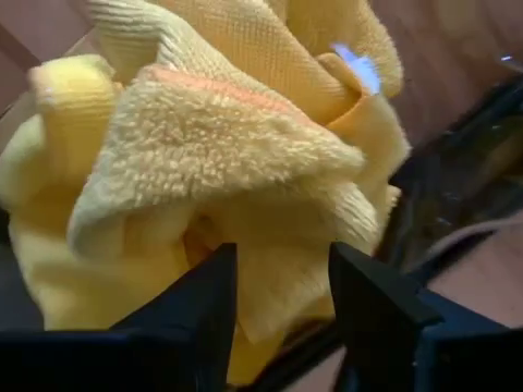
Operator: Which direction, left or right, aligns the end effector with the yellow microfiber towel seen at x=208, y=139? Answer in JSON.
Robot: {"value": "left"}
